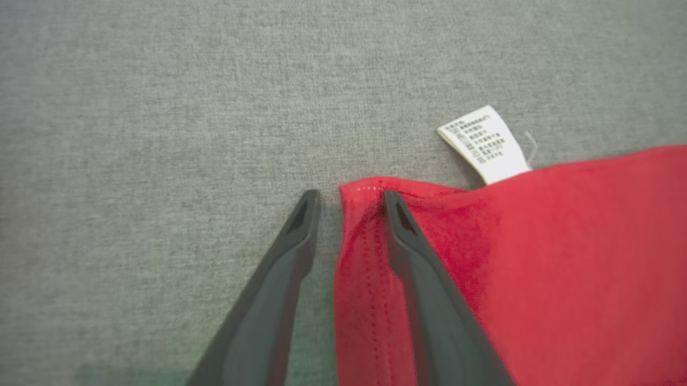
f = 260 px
Operator: What distance is there between point x=161, y=189 and point x=550, y=222, in millimetres?
Robot: 148 mm
Operator: Find the depth of point x=365, y=187. Report lengths in millimetres.
Robot: 97 mm
Operator: How far away from the viewer does point x=167, y=144 sit, in millimetres?
Robot: 94 mm
Operator: Could you estimate how far point x=550, y=222 is from the camera, in millimetres?
Robot: 103 mm
Operator: Checking: how far is point x=279, y=169 from my camera right now, in millimetres?
Robot: 95 mm
Operator: Is point x=115, y=187 at less than 40 mm from the camera? (Y/N)
Robot: N
Operator: Point x=615, y=363 is how far from point x=279, y=169, in millimetres?
Robot: 149 mm
Operator: Say the depth of point x=615, y=363. Report lengths in millimetres.
Robot: 94 mm
